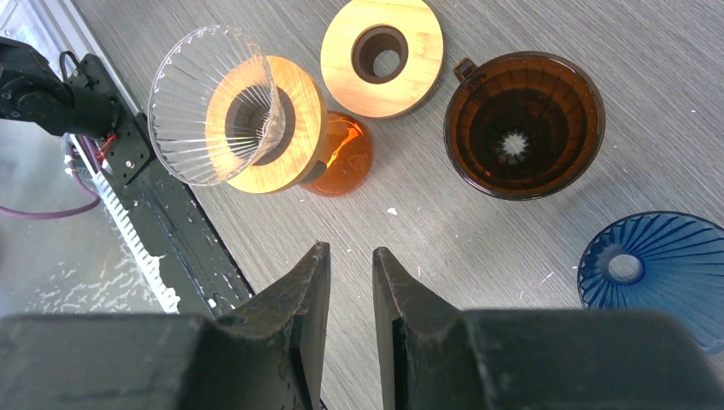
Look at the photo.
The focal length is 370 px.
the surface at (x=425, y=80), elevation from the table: 0.025 m.
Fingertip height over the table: 0.227 m.
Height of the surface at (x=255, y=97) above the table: 0.142 m.
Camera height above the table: 0.367 m.
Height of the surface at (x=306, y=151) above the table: 0.142 m.
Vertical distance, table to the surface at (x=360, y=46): 0.028 m.
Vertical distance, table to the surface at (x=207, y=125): 0.155 m.
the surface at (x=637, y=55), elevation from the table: 0.000 m.
